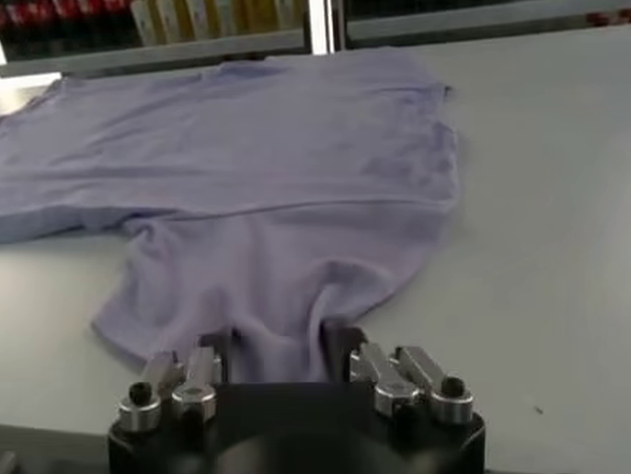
distance from camera to pixel (545, 273)? Round it. -> approximately 11 in
For pixel (7, 382) and pixel (482, 216), which is farther from the camera? -> pixel (482, 216)
How far off is pixel (257, 341) from whoever took this picture? Round it. -> approximately 10 in
Is the camera more than 10 in away from pixel (16, 104)? -> yes
So how far away from us is pixel (415, 161) in this picture? Round it. -> approximately 15 in
